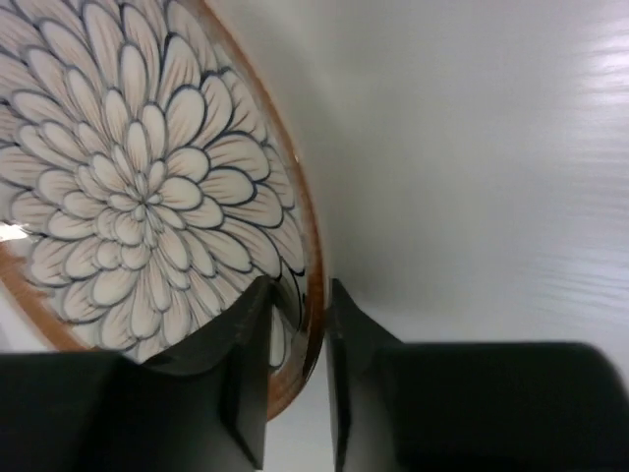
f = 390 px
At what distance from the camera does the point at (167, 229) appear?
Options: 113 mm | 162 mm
162 mm
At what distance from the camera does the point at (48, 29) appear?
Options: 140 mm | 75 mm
140 mm
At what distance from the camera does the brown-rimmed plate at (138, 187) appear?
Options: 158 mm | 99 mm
158 mm
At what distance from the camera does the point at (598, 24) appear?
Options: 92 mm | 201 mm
92 mm
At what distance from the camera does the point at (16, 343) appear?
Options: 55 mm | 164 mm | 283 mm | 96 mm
283 mm
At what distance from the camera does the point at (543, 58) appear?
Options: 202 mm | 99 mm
99 mm
